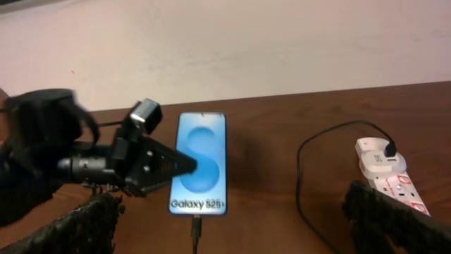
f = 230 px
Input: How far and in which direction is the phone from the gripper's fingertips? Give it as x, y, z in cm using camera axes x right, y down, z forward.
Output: (-3.2, 5.7, 19.7)
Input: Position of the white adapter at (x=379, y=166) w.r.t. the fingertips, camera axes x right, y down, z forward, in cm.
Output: (28.6, 4.0, 31.9)
